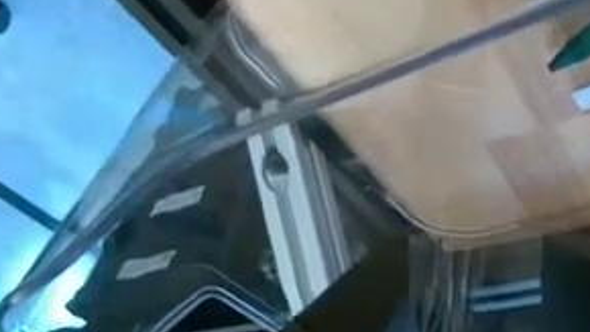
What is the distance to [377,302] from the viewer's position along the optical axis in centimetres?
7.5

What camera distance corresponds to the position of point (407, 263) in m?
0.087

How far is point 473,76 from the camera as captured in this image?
19.8 cm

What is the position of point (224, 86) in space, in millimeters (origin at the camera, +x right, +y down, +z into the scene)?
(-22, -27, 228)

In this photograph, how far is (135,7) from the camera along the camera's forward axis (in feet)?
0.690

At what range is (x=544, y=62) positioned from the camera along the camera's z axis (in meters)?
0.186

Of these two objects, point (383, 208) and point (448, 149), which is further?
point (383, 208)

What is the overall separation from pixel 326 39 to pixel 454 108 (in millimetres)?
48

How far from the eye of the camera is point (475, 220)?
0.843 feet

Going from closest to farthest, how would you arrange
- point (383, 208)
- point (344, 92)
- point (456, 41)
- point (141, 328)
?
point (456, 41), point (344, 92), point (383, 208), point (141, 328)

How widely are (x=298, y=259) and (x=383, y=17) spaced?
0.292 ft

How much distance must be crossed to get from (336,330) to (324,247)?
16.1cm

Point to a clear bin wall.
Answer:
(385, 43)

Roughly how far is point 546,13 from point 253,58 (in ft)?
0.304

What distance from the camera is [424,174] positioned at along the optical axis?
0.791 feet

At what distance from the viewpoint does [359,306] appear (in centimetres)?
7.4

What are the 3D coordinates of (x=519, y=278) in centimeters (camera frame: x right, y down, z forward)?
(9.3, 4.7, 26.2)
